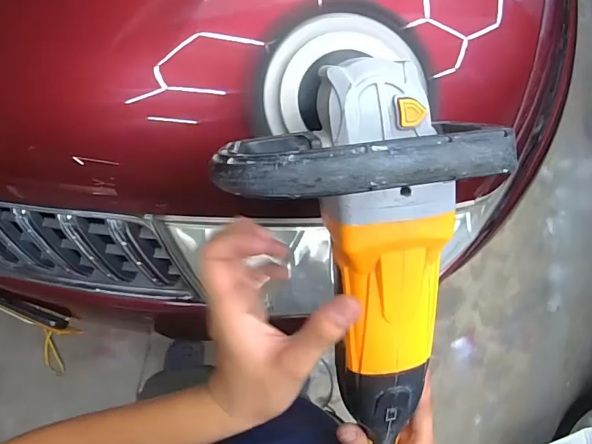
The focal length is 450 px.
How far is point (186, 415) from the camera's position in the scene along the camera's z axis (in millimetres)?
307

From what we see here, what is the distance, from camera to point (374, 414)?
1.137 ft

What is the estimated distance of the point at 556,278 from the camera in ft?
5.31

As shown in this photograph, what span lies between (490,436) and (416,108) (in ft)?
5.11

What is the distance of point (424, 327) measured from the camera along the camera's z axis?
32.6 cm

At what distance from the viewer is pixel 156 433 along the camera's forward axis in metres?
0.30

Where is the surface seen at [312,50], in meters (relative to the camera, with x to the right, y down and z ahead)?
(0.018, -0.139, 0.350)

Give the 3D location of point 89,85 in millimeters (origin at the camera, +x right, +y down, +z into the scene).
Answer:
(-688, -489, 1395)

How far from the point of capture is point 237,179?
23.0 cm

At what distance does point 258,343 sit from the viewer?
296mm

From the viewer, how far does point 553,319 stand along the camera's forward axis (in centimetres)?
159.4

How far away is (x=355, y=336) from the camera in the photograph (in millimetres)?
327

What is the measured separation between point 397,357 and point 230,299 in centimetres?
13.4

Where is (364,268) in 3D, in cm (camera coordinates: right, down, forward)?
(4.6, 3.0, 30.1)
